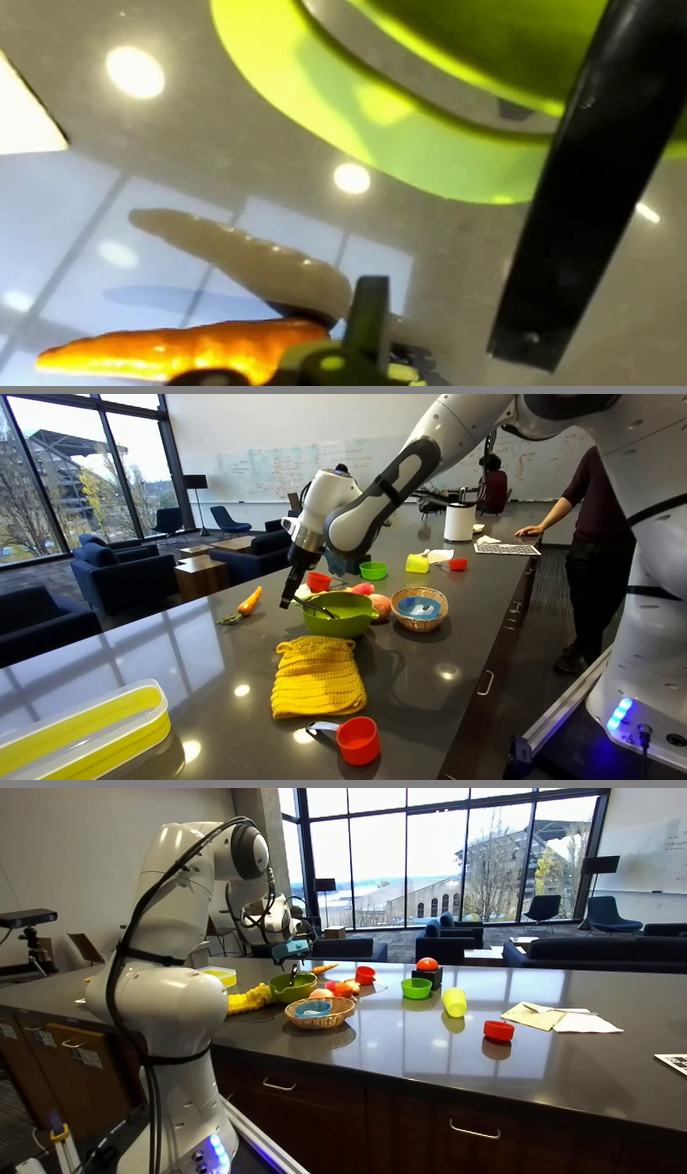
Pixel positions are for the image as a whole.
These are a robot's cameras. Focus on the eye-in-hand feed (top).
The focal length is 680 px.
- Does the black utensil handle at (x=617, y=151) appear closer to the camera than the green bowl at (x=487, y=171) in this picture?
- yes
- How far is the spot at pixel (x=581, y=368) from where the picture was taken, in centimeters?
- 34.6 cm
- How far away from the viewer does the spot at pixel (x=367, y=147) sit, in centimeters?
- 16.2 cm
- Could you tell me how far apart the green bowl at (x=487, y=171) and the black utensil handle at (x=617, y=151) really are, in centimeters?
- 5.0 cm
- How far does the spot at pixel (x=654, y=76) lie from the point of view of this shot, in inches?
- 4.1 in
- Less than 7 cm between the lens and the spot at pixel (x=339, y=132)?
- no
